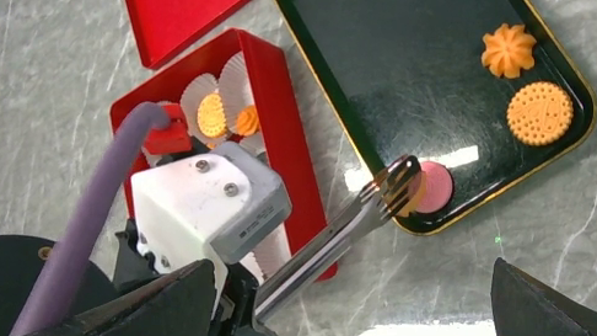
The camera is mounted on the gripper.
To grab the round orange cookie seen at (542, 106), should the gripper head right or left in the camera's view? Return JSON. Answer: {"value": "right"}
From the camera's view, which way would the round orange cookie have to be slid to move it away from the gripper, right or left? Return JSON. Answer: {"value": "right"}
